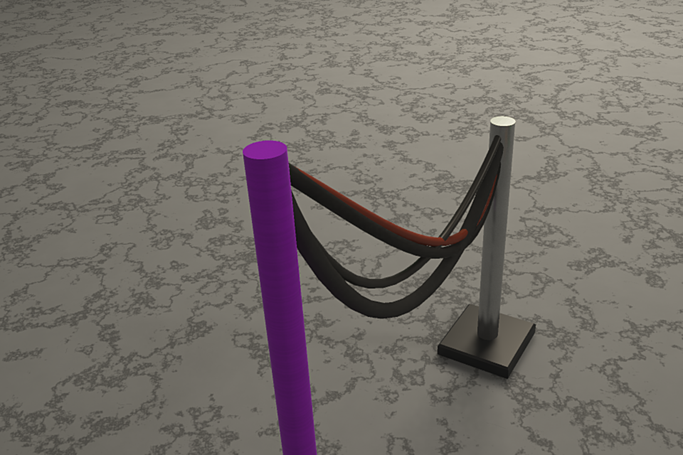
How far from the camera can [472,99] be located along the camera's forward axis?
4.311 ft

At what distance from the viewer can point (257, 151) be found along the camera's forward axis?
323 mm

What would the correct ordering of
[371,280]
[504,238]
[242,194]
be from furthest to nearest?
[242,194] → [504,238] → [371,280]

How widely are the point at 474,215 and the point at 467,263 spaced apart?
275 millimetres

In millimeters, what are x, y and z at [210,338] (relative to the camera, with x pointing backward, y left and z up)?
(-762, 140, -118)

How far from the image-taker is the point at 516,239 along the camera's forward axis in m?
0.900

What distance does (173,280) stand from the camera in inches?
33.81

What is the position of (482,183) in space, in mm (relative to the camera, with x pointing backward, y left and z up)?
(-603, -119, 37)

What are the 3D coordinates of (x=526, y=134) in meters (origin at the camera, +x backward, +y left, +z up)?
(-1.172, -0.304, 0.154)

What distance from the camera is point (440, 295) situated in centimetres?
80.7

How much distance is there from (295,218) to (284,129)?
0.905m

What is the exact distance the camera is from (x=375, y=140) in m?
1.180

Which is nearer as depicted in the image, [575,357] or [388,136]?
[575,357]

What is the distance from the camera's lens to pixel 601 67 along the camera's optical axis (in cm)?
142.8

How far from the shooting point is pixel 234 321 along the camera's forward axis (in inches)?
30.88

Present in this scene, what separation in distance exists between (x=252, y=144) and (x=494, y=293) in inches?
16.32

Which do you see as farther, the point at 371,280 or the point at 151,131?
the point at 151,131

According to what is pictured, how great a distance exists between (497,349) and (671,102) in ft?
2.566

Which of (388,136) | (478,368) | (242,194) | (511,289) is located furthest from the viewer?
(388,136)

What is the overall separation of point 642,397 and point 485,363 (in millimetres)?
145

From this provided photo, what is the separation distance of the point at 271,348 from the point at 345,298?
6.3 cm

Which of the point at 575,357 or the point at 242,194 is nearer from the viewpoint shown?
the point at 575,357

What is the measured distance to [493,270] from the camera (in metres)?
0.671
